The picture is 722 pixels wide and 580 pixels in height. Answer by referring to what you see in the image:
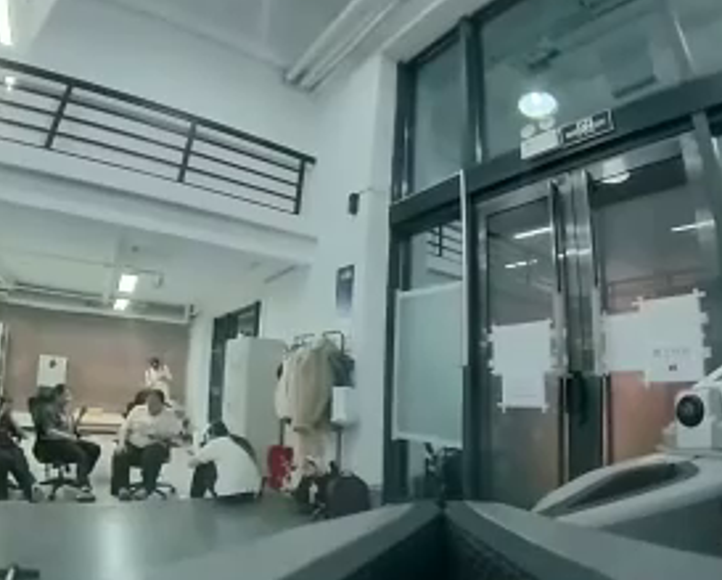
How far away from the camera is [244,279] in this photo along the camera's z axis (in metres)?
5.97

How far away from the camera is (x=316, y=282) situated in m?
4.15

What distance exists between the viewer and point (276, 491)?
353.8cm

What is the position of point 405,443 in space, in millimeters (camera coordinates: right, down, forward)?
(358, 1317, 3262)

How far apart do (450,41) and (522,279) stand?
267.1cm

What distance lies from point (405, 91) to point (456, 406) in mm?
3174

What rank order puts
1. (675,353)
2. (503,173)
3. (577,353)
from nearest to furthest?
(675,353), (577,353), (503,173)

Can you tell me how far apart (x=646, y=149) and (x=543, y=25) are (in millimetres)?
1641

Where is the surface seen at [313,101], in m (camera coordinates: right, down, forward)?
(-0.644, -2.350, 4.864)

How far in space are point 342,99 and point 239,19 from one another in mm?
1485

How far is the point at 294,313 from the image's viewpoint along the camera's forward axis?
4.49 metres

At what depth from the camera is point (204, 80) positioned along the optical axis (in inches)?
161.15

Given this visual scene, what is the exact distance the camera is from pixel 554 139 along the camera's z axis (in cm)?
226.8

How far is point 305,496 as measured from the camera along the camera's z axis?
3.09 meters

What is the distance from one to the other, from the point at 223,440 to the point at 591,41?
14.604ft

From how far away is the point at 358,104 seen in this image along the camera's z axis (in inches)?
159.29

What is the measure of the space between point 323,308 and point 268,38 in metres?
3.22

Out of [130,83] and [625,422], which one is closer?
[625,422]

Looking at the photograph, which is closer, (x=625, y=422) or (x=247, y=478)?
(x=625, y=422)

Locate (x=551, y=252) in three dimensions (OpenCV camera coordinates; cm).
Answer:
(116.8, -24.2, 228.0)

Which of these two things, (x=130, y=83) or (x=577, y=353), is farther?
(x=130, y=83)

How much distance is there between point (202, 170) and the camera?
3.95 metres

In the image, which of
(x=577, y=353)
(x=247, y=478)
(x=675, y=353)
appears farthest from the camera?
(x=247, y=478)
